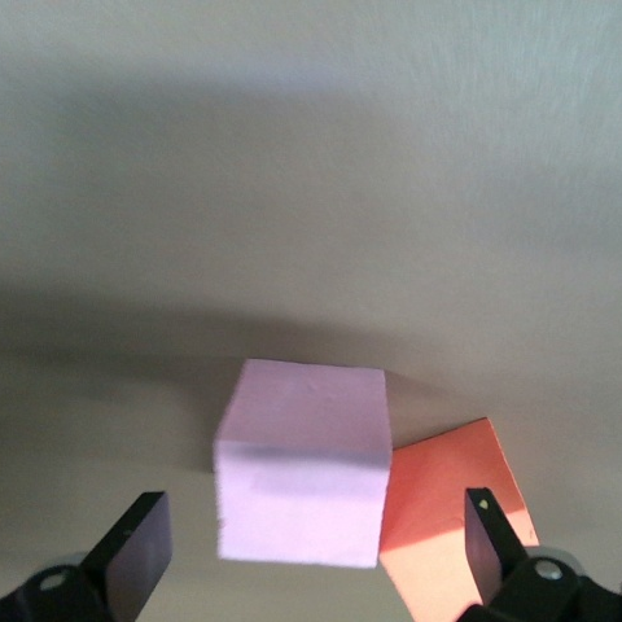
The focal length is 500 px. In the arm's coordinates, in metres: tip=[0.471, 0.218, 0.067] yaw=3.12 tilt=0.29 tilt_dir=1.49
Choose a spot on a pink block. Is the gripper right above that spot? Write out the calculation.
Pink block: pixel (303, 437)
Spot straight below the gripper: (321, 464)
Error right in the image ≈ -0.006 m
Error up in the image ≈ 0.007 m
Image right, in the arm's axes = (cos(yaw), sin(yaw)) = (cos(3.12), sin(3.12)) = (-1.000, 0.022)
Image up, in the arm's axes = (-sin(yaw), cos(yaw)) = (-0.022, -1.000)
Move = error right × image right + error up × image up = -0.006 × (-1.000, 0.022) + 0.007 × (-0.022, -1.000) = (0.006, -0.007) m
Goal = tip + move = (0.471, 0.218) + (0.006, -0.007) = (0.477, 0.211) m
Distance to move = √(0.006² + (-0.007)²) = 0.009 m
Lined up (within 0.02 m)? 0.009 < 0.02, so yes
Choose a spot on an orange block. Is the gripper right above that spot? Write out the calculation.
Orange block: pixel (433, 469)
Spot straight below the gripper: (321, 464)
Error right in the image ≈ 0.047 m
Error up in the image ≈ -0.033 m
Image right, in the arm's axes = (cos(yaw), sin(yaw)) = (cos(3.12), sin(3.12)) = (-1.000, 0.022)
Image up, in the arm's axes = (-sin(yaw), cos(yaw)) = (-0.022, -1.000)
Move = error right × image right + error up × image up = 0.047 × (-1.000, 0.022) + (-0.033) × (-0.022, -1.000) = (-0.046, 0.034) m
Goal = tip + move = (0.471, 0.218) + (-0.046, 0.034) = (0.425, 0.252) m
Distance to move = √((-0.046)² + 0.034²) = 0.057 m
Lined up (within 0.02 m)? 0.057 ≥ 0.02, so no
